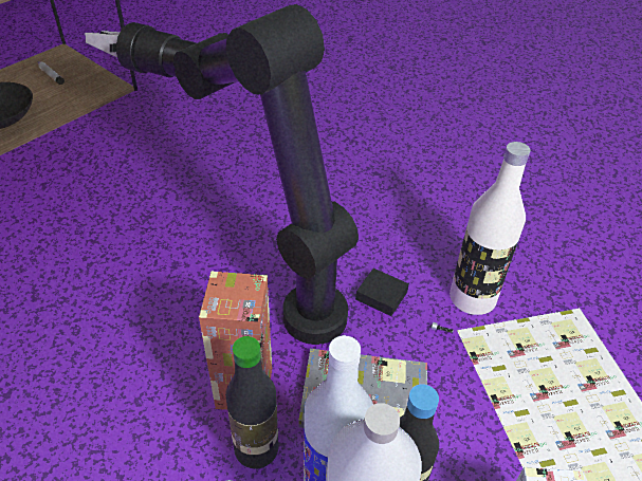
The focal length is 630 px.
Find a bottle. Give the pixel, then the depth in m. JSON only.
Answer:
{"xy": [491, 237], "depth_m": 0.900}

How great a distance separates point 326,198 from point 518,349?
1.309ft

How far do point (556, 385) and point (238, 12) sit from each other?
1.301m

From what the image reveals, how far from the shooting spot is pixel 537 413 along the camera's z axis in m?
0.899

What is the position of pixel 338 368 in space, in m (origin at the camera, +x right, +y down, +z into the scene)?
(0.017, 0.122, 0.604)

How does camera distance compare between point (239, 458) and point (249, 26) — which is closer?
point (249, 26)

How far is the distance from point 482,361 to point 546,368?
0.304 feet

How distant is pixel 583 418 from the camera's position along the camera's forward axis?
0.897 metres

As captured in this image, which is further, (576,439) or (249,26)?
(576,439)

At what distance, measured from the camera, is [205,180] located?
1.238m

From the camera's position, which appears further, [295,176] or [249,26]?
[295,176]

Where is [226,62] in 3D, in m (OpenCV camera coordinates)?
(-0.121, -0.228, 0.809)

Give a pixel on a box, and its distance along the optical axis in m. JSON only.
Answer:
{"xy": [382, 292], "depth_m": 1.018}

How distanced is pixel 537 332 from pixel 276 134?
53.1cm

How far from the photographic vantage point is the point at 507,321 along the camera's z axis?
39.85 inches

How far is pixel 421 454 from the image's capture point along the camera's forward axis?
68.9cm

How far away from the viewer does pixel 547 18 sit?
1750 mm

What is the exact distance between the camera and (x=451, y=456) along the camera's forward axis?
0.851 meters

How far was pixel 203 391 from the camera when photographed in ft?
2.979
